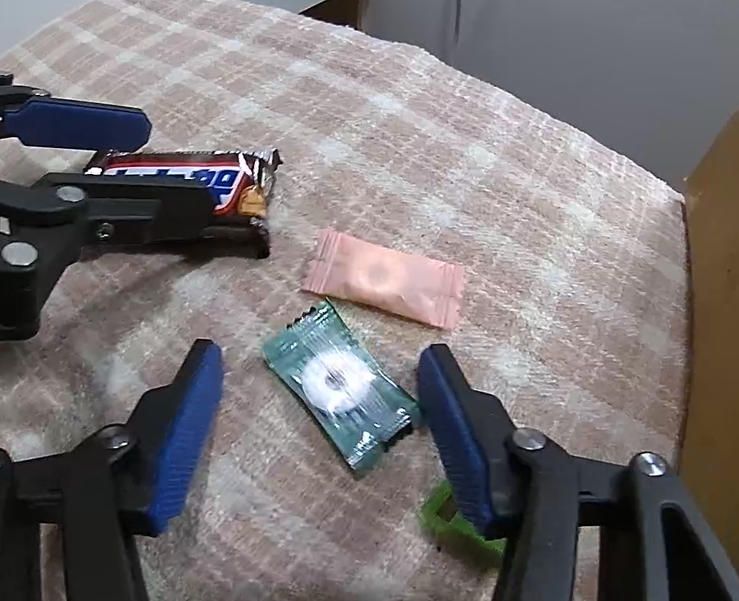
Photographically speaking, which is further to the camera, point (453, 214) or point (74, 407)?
point (453, 214)

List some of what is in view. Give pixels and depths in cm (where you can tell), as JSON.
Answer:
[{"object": "cardboard box", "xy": [737, 304]}, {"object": "pink packet", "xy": [385, 285], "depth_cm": 13.3}, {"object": "green sweet", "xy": [342, 397], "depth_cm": 11.6}, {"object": "bright green wrapper", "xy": [457, 526]}]

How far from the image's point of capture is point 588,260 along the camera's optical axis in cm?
15.1

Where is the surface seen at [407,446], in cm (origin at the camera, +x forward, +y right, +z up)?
(11.6, 1.1, -3.9)

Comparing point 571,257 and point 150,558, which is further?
point 571,257

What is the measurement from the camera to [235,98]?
0.174m

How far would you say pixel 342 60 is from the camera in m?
0.191

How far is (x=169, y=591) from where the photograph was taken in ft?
0.288

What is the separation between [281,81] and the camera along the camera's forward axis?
18.2cm

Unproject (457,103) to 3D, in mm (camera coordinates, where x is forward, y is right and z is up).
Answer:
(185, 42, 88)

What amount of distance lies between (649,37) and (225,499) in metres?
0.599

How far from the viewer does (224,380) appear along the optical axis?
0.387 feet

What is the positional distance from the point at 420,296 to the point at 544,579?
0.092 meters

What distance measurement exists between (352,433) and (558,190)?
125 mm

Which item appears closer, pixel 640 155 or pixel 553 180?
pixel 553 180

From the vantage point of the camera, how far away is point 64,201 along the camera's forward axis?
79 mm

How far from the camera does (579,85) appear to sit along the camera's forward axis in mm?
496
